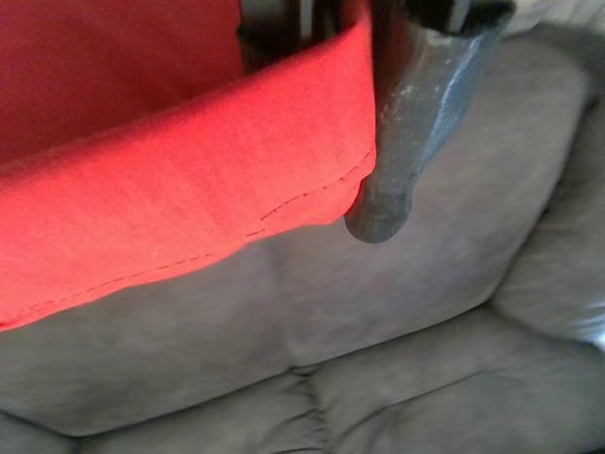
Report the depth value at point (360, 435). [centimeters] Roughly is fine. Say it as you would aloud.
seventy-seven centimetres

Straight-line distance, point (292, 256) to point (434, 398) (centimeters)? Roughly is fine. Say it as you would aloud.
fifty centimetres

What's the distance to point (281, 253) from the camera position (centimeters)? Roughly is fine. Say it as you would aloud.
fifty-three centimetres

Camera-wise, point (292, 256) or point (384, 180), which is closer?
point (384, 180)

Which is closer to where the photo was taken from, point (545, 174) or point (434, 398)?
point (545, 174)

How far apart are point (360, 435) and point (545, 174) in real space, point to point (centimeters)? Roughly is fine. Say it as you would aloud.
sixty-one centimetres

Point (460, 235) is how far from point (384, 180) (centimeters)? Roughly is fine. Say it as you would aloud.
fifty-six centimetres

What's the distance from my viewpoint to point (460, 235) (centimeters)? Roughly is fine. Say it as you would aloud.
fifty-eight centimetres

